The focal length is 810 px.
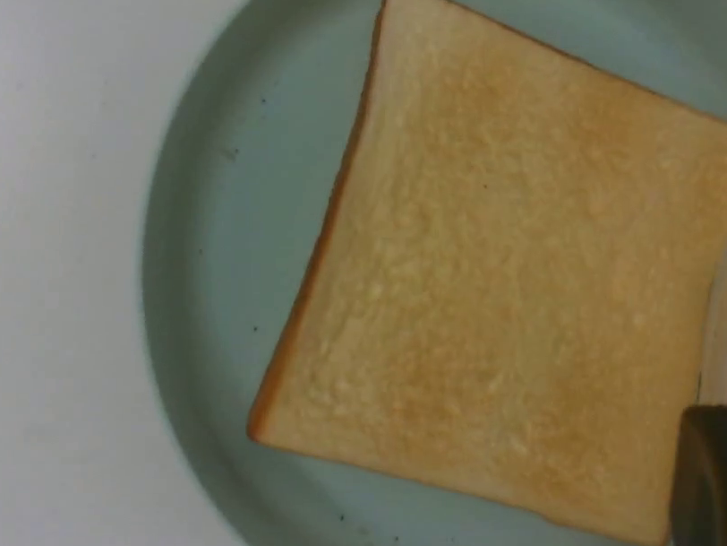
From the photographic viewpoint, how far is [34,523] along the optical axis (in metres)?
0.20

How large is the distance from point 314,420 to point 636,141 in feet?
0.36

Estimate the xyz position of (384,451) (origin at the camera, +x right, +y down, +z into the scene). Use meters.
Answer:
(0.005, 0.043, 0.196)

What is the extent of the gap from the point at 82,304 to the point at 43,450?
0.04 metres

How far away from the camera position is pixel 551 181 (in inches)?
8.01

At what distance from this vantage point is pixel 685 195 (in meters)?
0.21

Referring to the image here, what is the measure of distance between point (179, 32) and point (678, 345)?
15.2 cm

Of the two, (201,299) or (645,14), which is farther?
(645,14)

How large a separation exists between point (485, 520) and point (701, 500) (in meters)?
0.14

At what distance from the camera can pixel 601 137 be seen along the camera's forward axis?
0.680ft

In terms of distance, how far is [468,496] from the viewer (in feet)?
0.72

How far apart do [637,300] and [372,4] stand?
0.341 feet

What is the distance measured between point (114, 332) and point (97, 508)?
43mm

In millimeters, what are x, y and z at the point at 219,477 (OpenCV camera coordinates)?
(-34, 49, 198)

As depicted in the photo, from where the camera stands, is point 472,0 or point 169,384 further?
point 472,0

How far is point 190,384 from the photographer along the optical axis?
20.1cm

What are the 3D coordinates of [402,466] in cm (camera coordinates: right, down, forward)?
(0.9, 4.7, 19.6)

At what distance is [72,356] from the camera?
0.20 meters

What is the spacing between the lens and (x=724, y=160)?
0.705 ft

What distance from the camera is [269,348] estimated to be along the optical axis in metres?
0.21

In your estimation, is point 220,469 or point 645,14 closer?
point 220,469
